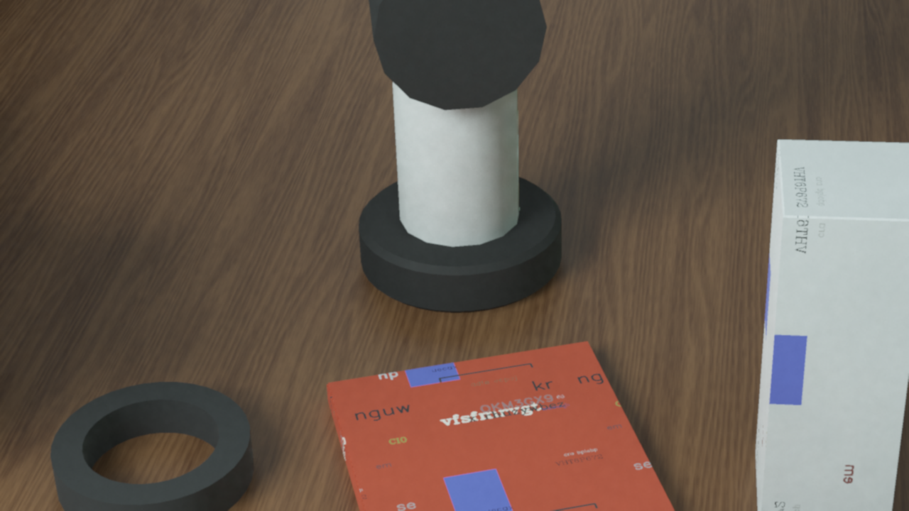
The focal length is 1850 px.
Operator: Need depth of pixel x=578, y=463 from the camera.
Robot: 1.023 m
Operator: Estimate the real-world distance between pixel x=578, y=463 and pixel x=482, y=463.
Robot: 0.053 m
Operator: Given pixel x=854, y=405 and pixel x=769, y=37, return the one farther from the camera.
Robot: Pixel x=769, y=37
